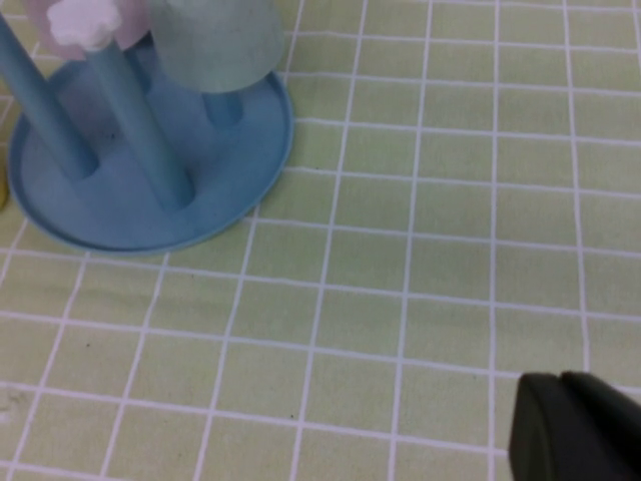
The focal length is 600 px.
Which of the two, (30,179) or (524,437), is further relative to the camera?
(30,179)

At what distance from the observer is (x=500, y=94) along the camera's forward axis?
0.422 m

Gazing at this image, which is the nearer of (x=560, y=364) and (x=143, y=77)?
(x=560, y=364)

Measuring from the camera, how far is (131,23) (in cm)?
36.6

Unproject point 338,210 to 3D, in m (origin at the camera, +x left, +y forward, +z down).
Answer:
(-0.016, 0.383, -0.024)

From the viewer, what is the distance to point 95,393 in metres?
0.335

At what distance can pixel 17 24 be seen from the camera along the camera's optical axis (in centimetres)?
48.0

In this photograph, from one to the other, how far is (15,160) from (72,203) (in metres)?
0.054

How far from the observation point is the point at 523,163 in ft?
1.292

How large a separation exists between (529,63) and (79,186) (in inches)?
12.64

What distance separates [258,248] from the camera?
14.66 inches

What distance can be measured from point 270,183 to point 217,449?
16.1 centimetres

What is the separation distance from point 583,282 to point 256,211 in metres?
0.200

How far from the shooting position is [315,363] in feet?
1.104

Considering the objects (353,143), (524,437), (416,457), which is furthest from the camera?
(353,143)

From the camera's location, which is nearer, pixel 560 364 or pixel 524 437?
pixel 524 437

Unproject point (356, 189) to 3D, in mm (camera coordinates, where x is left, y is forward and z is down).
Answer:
(-28, 390, -38)

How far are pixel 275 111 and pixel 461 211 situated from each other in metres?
0.143

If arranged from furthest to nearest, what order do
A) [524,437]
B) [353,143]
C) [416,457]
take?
[353,143] > [416,457] > [524,437]

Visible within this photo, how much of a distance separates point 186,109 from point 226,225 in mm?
104

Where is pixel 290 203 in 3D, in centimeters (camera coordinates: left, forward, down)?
(1.4, 38.7, -2.9)

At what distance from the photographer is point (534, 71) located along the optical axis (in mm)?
430

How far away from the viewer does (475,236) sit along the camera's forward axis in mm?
370
